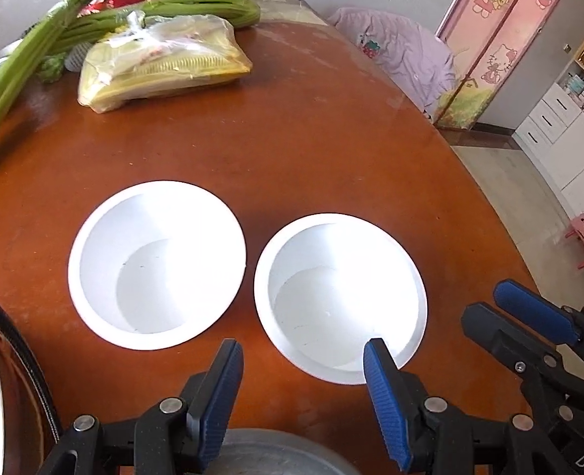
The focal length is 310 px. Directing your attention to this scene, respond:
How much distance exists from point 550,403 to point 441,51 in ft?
4.248

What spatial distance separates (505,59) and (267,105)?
2.043m

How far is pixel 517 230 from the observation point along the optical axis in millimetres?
1583

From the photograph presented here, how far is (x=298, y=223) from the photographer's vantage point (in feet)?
0.627

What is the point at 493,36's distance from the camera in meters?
1.230

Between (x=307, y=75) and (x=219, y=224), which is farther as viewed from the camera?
(x=307, y=75)

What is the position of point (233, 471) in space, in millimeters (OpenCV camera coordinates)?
(-37, 138, 142)

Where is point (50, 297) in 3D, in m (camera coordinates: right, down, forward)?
(-0.187, 0.040, 0.179)

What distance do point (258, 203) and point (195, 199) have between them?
8.1 centimetres

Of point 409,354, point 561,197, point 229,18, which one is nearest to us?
point 409,354

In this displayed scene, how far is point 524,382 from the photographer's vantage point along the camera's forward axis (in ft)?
0.294

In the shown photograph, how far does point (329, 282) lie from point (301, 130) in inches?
7.44

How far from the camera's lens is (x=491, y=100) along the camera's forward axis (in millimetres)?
1750

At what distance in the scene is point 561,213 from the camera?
1953 mm

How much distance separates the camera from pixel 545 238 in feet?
5.456

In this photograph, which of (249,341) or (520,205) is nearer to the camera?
(249,341)

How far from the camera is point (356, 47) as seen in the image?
1.770 feet
